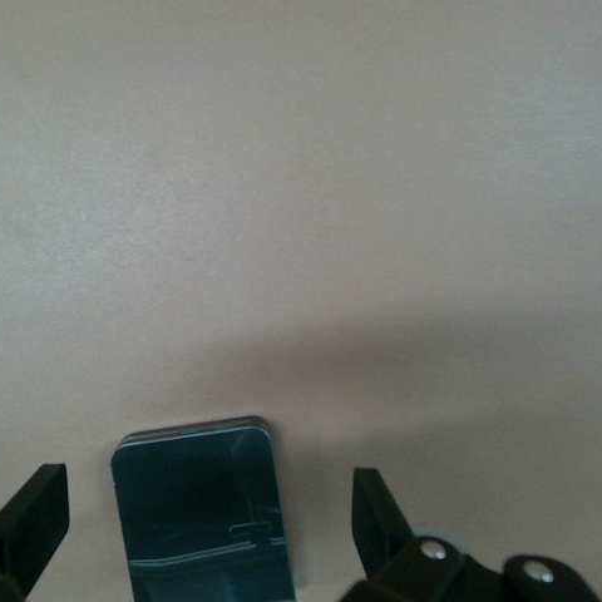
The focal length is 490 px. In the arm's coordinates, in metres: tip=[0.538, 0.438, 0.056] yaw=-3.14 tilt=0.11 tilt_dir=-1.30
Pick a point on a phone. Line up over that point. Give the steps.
Phone: pixel (203, 508)
Spot straight below the gripper: (223, 439)
Gap right in the image ≈ -0.009 m
Gap up in the image ≈ -0.031 m
Image right, in the arm's axes = (cos(yaw), sin(yaw)) = (cos(-3.14), sin(-3.14)) = (-1.000, -0.002)
Image up, in the arm's axes = (-sin(yaw), cos(yaw)) = (0.002, -1.000)
Move = gap right * image right + gap up * image up = -0.009 * (-1.000, -0.002) + (-0.031) * (0.002, -1.000) = (0.009, 0.031) m
New position = tip + move = (0.538, 0.438) + (0.009, 0.031) = (0.547, 0.469) m
Distance to move = sqrt(0.009^2 + 0.031^2) = 0.032 m
Lined up before moving (within 0.02 m)? 0.032 >= 0.02, so no
